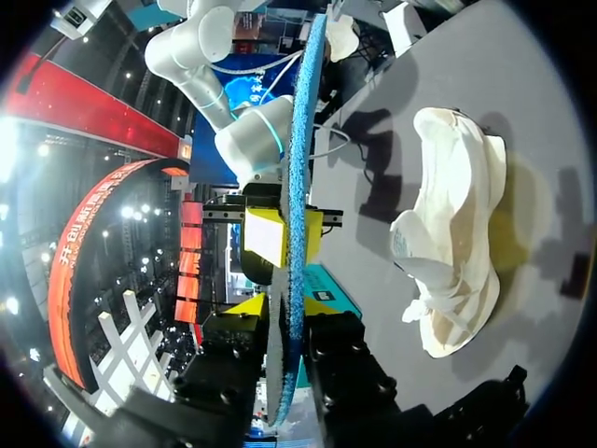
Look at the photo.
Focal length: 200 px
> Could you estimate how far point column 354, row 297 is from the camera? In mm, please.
481 mm
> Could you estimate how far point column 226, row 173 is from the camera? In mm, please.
2196 mm
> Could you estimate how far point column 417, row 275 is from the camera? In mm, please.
128 mm
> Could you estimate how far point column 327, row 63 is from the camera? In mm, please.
2460 mm
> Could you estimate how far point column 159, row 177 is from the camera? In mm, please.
5200 mm
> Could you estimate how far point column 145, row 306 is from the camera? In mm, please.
4404 mm
